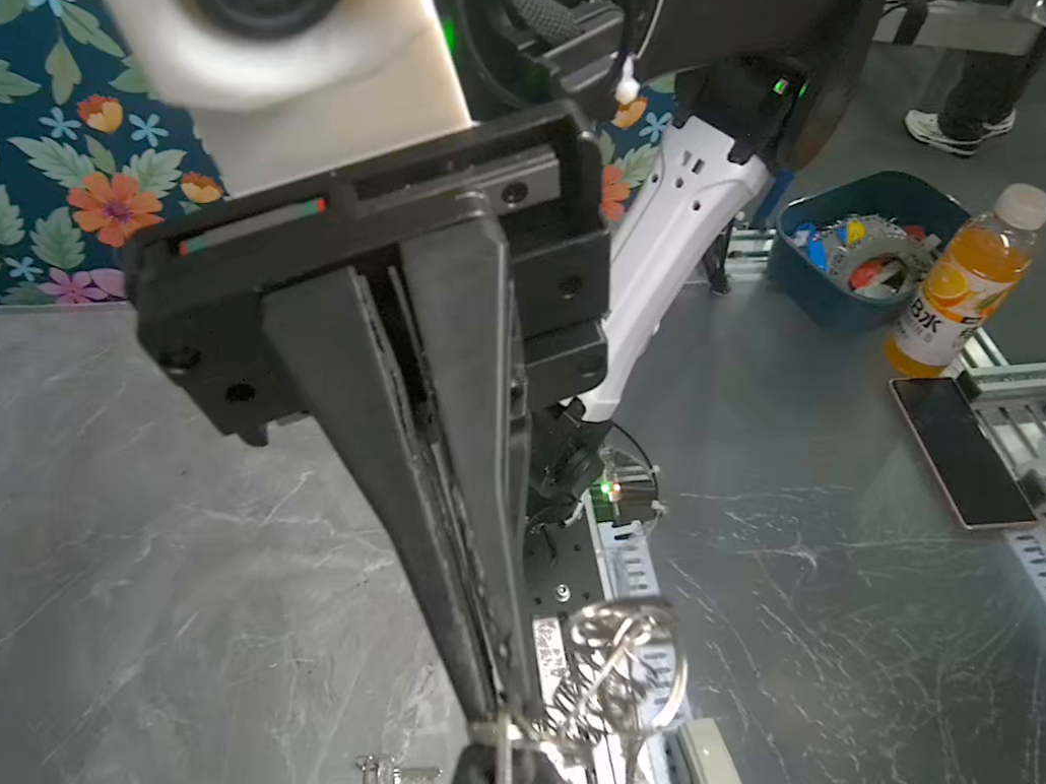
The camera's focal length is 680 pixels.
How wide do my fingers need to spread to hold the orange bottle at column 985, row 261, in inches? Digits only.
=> 2.5
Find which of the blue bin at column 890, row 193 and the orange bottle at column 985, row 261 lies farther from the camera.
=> blue bin
